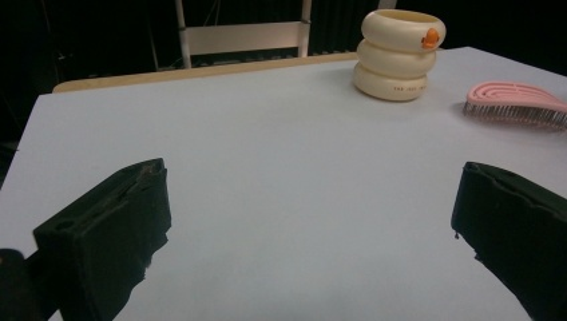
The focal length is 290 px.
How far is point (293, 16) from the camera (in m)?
2.02
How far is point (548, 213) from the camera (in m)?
0.06
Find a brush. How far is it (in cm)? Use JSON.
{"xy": [514, 104], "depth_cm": 34.4}
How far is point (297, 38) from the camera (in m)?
1.88
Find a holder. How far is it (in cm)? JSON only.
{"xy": [400, 54], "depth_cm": 35.3}
